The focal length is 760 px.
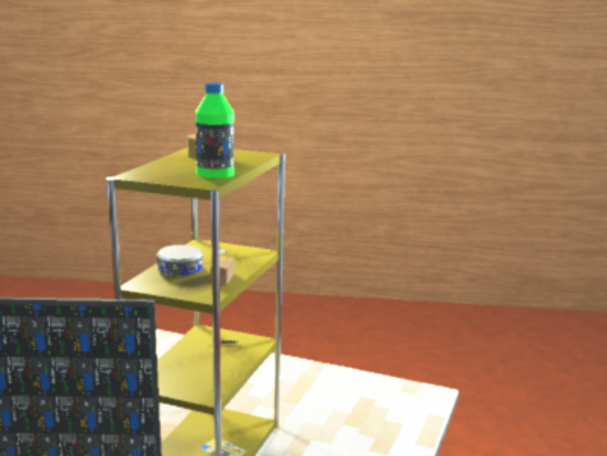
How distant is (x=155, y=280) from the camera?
1.361 metres

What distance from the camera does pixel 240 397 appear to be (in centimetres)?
177.2

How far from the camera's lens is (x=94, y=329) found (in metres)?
1.180

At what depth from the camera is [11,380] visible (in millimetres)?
1204

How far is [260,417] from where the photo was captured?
1.661m

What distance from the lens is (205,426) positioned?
1.617 meters
